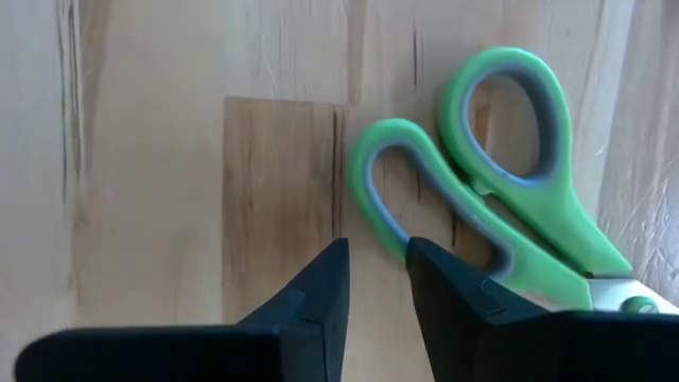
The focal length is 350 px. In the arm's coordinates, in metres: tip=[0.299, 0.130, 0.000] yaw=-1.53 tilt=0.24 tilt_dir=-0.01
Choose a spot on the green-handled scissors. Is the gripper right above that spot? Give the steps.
Green-handled scissors: pixel (467, 191)
Going straight down, the gripper lands at: (375, 247)
Error right in the image ≈ 0.027 m
Error up in the image ≈ 0.019 m
Image right, in the arm's axes = (cos(yaw), sin(yaw)) = (cos(-1.53), sin(-1.53)) = (0.041, -0.999)
Image up, in the arm's axes = (-sin(yaw), cos(yaw)) = (0.999, 0.041)
Move = error right × image right + error up × image up = 0.027 × (0.041, -0.999) + 0.019 × (0.999, 0.041) = (0.020, -0.026) m
New position = tip + move = (0.299, 0.130) + (0.020, -0.026) = (0.319, 0.104) m
Distance to move = √(0.020² + (-0.026)²) = 0.033 m
Lined up (within 0.02 m)? 0.033 ≥ 0.02, so no
